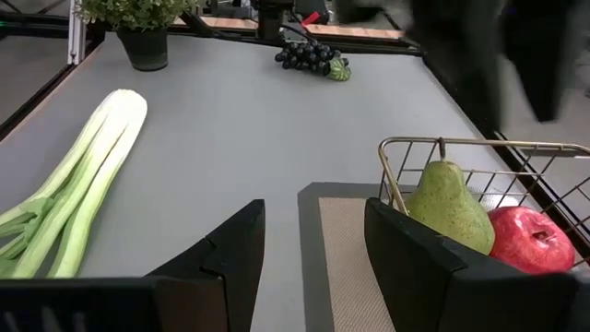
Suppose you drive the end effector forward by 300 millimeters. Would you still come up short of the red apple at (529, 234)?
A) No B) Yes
A
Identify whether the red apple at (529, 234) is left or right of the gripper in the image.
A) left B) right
B
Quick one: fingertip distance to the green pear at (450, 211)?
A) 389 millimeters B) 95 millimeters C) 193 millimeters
C
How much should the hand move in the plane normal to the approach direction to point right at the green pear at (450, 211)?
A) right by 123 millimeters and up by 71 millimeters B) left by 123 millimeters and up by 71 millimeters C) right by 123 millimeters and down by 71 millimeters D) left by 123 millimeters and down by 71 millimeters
C
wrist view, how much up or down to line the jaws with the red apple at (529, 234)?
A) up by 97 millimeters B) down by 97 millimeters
B
